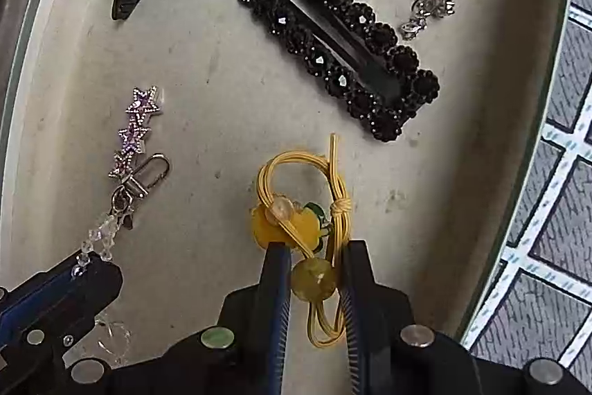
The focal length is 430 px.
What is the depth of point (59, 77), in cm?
19.1
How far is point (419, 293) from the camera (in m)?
0.138
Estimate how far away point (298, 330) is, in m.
0.153
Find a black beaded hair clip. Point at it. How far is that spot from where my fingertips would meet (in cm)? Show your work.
Where the fingertips would meet: at (316, 266), depth ≈ 12.9 cm
Black beaded hair clip: at (352, 53), depth ≈ 13.8 cm
Ahead = object depth - fingertip depth = 13.8 - 12.9 = 0.9 cm
Right of the fingertips ≈ 1.2 cm
Down from the fingertips ≈ -6.8 cm
Distance = sqrt(ahead^2 + right^2 + down^2) = sqrt(0.9^2 + 1.2^2 + (-6.8)^2) = 7.0 cm
